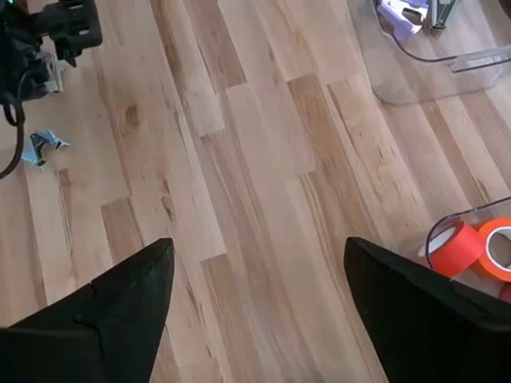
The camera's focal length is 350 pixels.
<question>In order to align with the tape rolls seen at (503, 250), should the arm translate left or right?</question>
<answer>Going by the photo, right.</answer>
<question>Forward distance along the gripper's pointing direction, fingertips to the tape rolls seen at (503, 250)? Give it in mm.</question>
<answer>That'd be 211mm.</answer>
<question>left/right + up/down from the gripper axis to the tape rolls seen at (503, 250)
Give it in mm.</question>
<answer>It's 267mm right and 124mm down in the gripper's frame.</answer>
